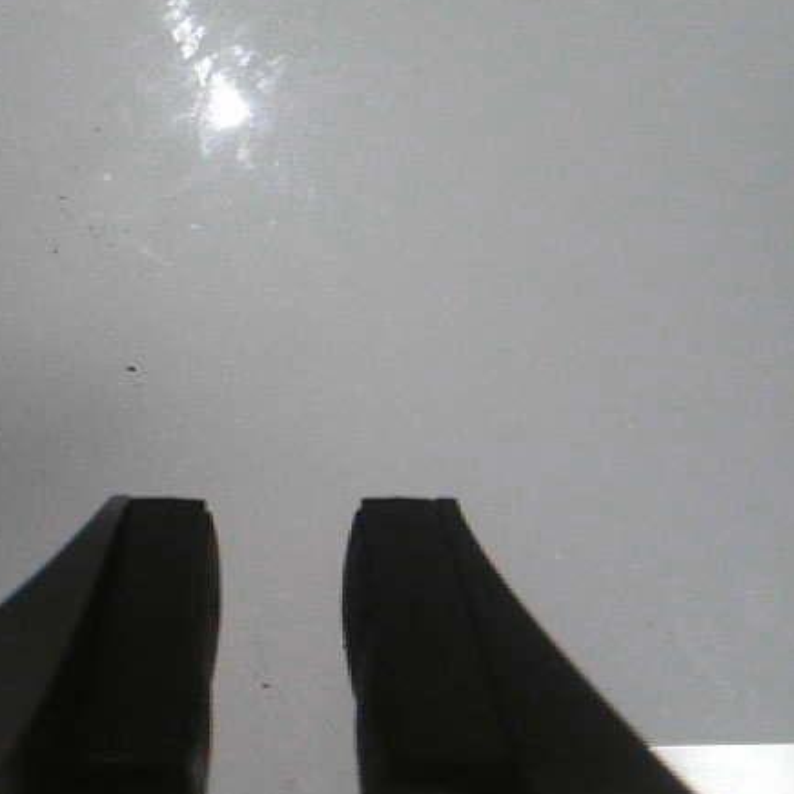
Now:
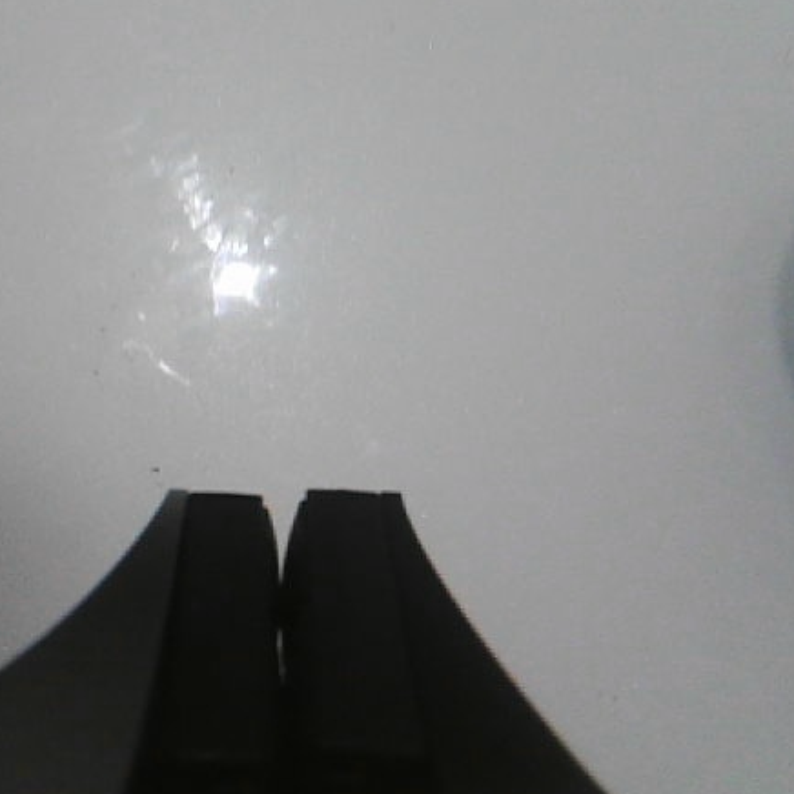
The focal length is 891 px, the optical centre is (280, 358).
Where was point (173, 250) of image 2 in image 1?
[148, 95]
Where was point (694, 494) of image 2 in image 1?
[767, 401]
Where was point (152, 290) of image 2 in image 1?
[121, 147]
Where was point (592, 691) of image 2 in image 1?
[637, 627]
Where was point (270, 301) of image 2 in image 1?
[266, 162]
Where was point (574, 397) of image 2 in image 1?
[630, 285]
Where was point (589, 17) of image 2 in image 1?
out of view
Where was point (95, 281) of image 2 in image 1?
[52, 135]
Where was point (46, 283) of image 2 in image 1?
out of view
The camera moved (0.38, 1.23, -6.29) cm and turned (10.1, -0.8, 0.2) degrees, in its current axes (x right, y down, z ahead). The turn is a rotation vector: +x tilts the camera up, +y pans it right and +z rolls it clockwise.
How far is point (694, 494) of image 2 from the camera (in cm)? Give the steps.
Match in image 1: (767, 401)
Lens distortion: small
Corrected for the turn = (767, 401) rotated by (-10.1, 0.8, -0.2) degrees = (796, 561)
Parallax in x = 796 - 694 = 102 px
Pixels from centre = 796 - 280 = 516 px
Depth = (focal length * move right - pixels from centre * move ahead) / parallax = (891 * 0.38 - 516 * (-6.29)) / 102 = (338.58 - (-3245.64)) / 102 = 3584.22 / 102 = 35.1 cm
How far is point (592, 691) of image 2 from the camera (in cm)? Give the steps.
Match in image 1: (637, 627)
Lens distortion: small
Corrected for the turn = (637, 627) rotated by (-10.1, 0.8, -0.2) degrees = (680, 811)
Parallax in y = 811 - 691 = 120 px
Pixels from centre = 811 - 358 = 453 px
Depth = (focal length * move down - pixels from centre * move ahead) / parallax = (891 * 1.23 - 453 * (-6.29)) / 120 = (1095.93 - (-2849.37)) / 120 = 3945.3 / 120 = 32.9 cm
